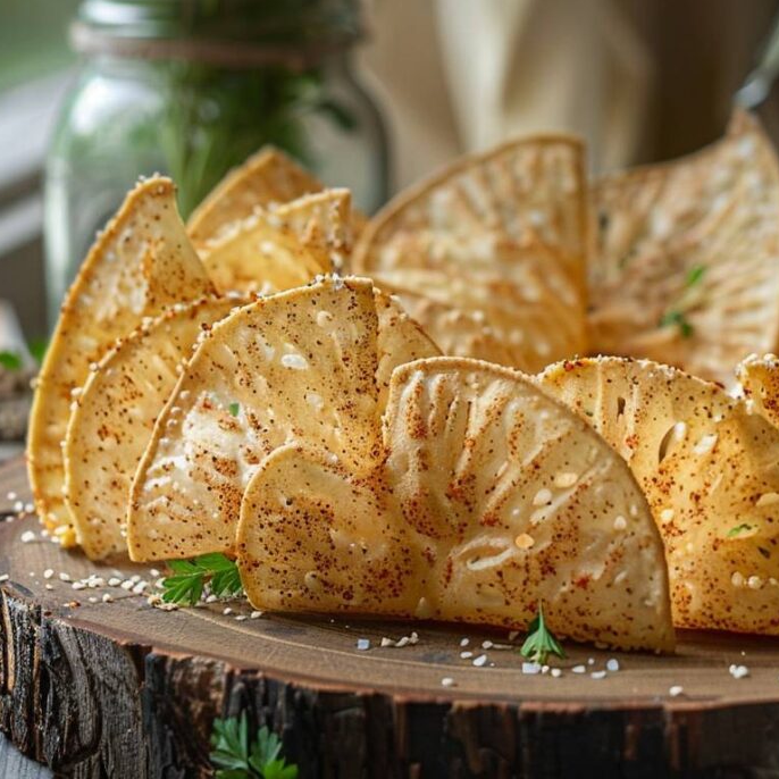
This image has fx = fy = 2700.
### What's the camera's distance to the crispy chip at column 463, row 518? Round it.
It's 19 inches away.

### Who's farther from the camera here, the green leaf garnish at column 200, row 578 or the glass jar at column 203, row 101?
The more distant is the glass jar.

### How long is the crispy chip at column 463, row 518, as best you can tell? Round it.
Roughly 3 inches at its longest.

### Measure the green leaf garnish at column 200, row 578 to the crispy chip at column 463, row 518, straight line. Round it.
roughly 2 inches

